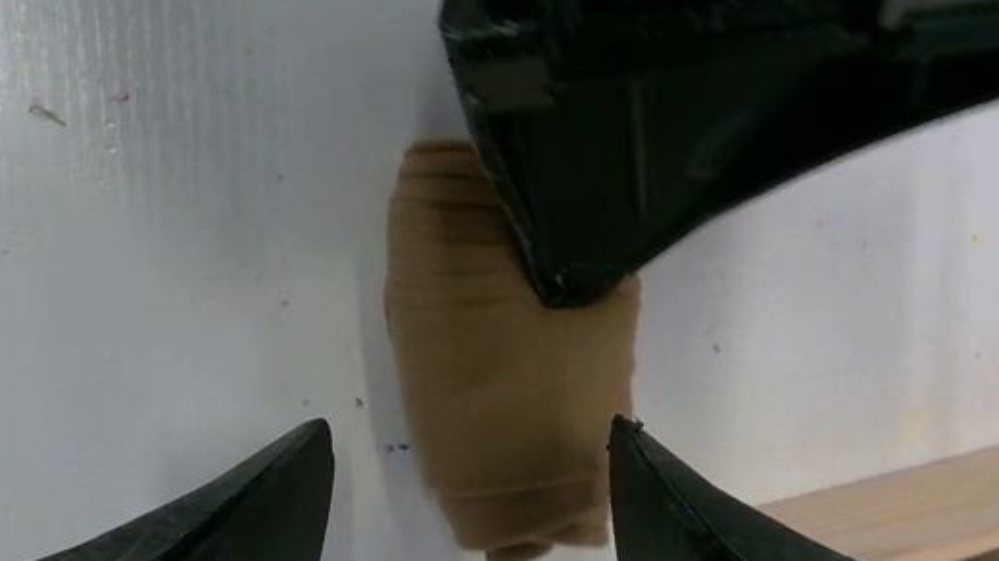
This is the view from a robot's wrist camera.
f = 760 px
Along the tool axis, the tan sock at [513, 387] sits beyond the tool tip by 15 mm.
